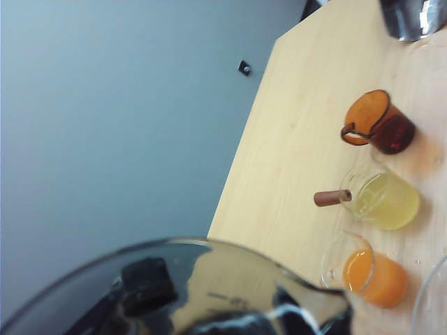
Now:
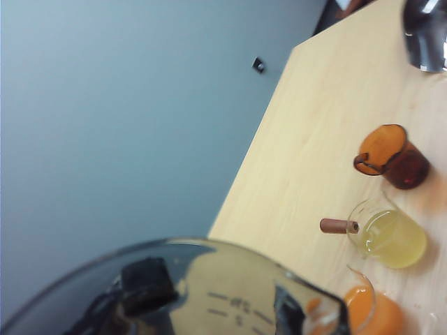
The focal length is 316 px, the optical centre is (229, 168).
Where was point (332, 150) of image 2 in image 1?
[321, 129]
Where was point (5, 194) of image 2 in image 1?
[1, 215]
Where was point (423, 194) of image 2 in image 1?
[411, 155]
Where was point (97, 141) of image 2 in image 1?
[90, 154]
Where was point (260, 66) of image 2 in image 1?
[245, 69]
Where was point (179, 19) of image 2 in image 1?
[162, 28]
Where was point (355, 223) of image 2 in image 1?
[348, 191]
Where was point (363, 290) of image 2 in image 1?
[362, 253]
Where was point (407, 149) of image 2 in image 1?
[391, 113]
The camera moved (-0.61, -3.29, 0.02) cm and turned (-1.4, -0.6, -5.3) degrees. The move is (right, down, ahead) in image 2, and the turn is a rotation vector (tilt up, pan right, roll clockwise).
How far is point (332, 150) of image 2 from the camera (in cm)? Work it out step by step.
In image 1: (321, 129)
Lens distortion: small
Corrected for the turn = (321, 129) rotated by (1.4, 0.6, 5.3) degrees = (328, 130)
Disparity in y = 130 - 150 = -20 px
Pixels from centre = 130 - 168 = -38 px
Depth = (focal length * move down - pixels from centre * move ahead) / disparity = (316 * (-3.29) - (-38) * 0.02) / (-20) = (-1039.64 - (-0.76)) / (-20) = -1038.88 / (-20) = 51.9 cm
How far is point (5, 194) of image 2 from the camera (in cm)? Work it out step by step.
In image 1: (1, 215)
Lens distortion: small
Corrected for the turn = (1, 215) rotated by (1.4, 0.6, 5.3) degrees = (4, 186)
Disparity in y = 186 - 194 = -8 px, too small to triangulate
Depth: about 133.0 cm
